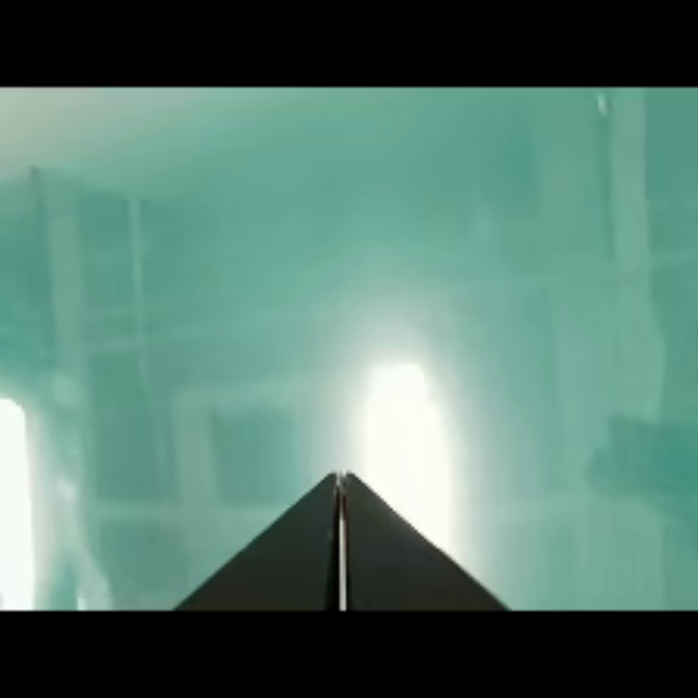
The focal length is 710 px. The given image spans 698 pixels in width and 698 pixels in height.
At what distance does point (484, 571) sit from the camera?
358 mm

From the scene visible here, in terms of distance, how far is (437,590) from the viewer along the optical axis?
11.0 cm

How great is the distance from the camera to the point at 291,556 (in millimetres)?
122
